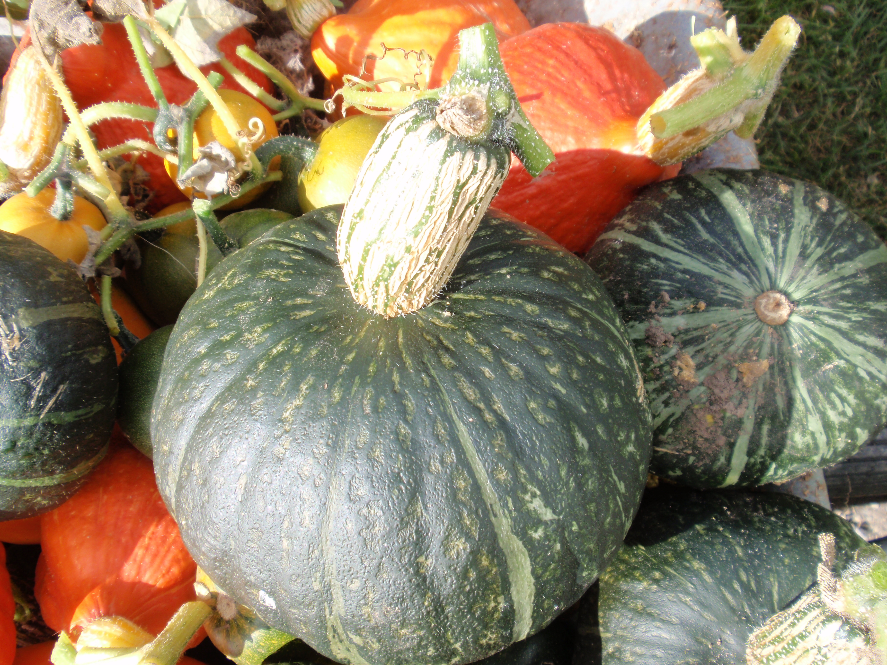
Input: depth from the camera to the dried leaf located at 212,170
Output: 36.6 cm
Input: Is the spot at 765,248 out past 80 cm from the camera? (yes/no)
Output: No
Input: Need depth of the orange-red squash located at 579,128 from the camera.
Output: 38.0 cm
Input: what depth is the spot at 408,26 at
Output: 43.2 cm
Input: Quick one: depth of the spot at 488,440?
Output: 26.6 cm
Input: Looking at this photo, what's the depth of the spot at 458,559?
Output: 26.2 cm
